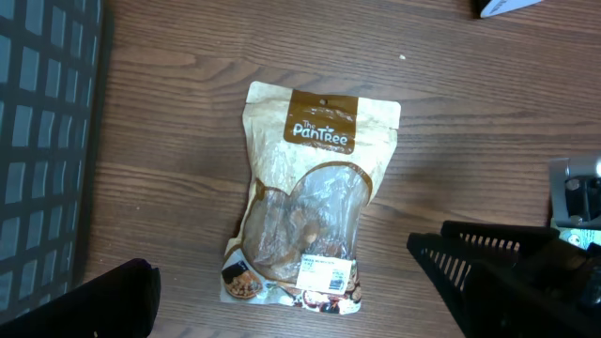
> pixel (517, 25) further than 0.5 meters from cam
No
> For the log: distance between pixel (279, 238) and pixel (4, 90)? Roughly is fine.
22 centimeters
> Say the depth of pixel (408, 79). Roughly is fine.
33 centimeters
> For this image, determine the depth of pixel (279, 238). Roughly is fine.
29 centimeters
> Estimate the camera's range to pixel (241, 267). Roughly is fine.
30 centimeters
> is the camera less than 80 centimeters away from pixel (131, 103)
Yes
